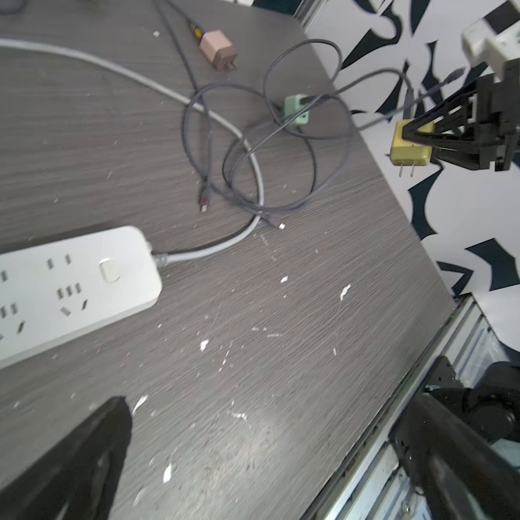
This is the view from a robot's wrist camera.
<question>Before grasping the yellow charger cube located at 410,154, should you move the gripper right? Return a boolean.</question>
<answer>True</answer>
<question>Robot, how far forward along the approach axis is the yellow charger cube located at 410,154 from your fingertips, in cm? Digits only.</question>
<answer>28.6</answer>
